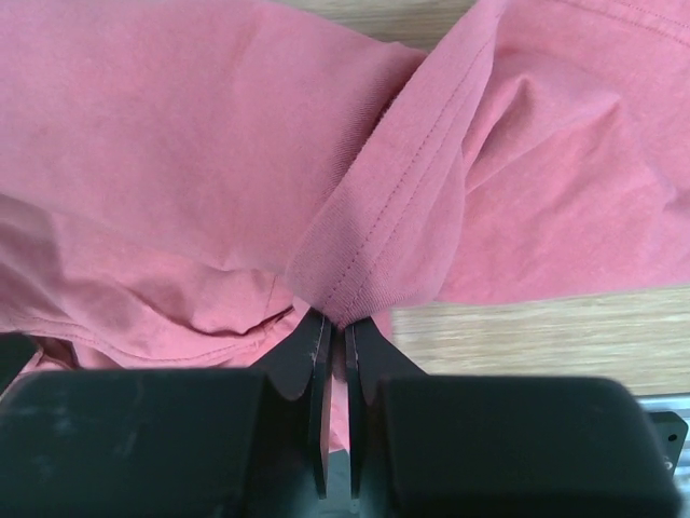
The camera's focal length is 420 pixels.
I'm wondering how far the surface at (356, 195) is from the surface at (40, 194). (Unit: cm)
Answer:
14.1
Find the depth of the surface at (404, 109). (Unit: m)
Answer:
0.138
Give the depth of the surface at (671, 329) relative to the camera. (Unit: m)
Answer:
0.266
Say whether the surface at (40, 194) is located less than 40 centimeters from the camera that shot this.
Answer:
yes
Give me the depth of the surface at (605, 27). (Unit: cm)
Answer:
19.9
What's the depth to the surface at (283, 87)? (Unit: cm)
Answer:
17.5
